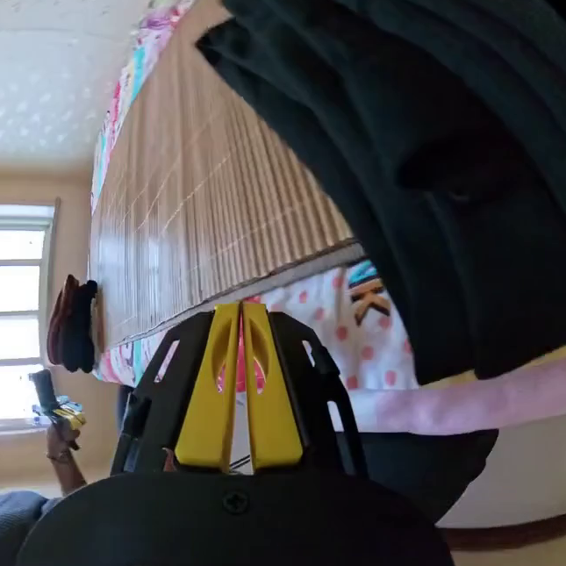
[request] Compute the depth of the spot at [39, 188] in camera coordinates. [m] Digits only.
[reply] 1.36
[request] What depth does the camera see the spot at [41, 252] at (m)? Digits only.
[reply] 1.44
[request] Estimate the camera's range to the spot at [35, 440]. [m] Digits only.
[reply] 0.90
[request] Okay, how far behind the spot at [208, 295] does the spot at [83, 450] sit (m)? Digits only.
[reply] 0.97
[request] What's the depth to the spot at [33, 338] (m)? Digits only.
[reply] 1.24
